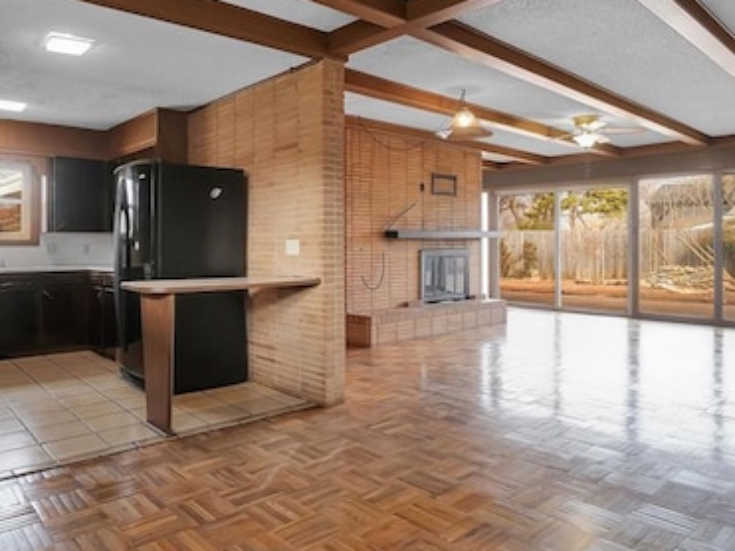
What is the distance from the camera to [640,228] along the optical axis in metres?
8.81

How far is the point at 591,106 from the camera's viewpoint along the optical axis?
18.7ft

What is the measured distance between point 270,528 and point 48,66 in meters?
3.80

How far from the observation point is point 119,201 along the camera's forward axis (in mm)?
4608

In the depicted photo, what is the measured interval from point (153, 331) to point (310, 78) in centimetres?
208

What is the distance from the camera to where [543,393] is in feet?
14.6

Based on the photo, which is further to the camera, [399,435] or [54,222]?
[54,222]

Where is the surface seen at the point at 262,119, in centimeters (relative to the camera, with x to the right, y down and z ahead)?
(-86, -128, 457)

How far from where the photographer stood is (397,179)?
7321 mm

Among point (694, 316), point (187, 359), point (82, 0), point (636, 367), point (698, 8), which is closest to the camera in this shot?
point (82, 0)

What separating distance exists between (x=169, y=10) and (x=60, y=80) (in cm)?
199

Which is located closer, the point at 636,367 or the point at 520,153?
the point at 636,367

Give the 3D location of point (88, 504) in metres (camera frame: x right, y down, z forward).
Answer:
(-1.24, 1.01, 2.54)

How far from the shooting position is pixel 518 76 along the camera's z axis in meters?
4.56

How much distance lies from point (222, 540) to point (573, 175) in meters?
8.45

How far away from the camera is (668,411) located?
158 inches

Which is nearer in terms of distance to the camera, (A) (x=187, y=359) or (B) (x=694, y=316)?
(A) (x=187, y=359)

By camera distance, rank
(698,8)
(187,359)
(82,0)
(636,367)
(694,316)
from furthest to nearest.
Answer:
(694,316) > (636,367) > (187,359) > (698,8) > (82,0)

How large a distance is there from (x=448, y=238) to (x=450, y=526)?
5.94m

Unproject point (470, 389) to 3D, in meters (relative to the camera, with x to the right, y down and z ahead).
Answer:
(0.80, 0.88, 4.57)

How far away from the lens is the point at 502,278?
11.1m

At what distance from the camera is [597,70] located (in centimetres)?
476

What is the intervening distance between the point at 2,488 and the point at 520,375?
3.85 meters
